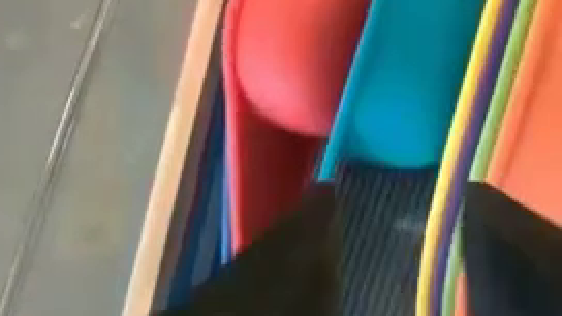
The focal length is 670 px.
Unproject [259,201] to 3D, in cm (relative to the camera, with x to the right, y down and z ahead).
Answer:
(-0.6, 1.2, 19.8)

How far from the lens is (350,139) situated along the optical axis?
17.2 cm

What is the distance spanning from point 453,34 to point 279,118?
53mm

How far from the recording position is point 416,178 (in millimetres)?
211

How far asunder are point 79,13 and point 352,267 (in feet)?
3.803

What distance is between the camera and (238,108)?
0.608 ft

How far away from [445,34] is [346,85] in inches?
1.08

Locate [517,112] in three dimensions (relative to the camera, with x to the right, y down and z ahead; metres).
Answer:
(0.050, -0.009, 0.136)

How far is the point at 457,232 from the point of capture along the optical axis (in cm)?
15.5

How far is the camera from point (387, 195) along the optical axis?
0.214 m

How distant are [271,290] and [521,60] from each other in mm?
88

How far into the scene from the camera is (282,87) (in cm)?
17.7

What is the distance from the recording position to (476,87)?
5.52 inches

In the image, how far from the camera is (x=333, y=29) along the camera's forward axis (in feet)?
0.558

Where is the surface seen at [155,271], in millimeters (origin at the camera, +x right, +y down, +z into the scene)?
(-41, 38, 234)

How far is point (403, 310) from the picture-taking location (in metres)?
0.208

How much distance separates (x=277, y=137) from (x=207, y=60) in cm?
5.1

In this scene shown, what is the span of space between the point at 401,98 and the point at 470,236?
2.80 inches
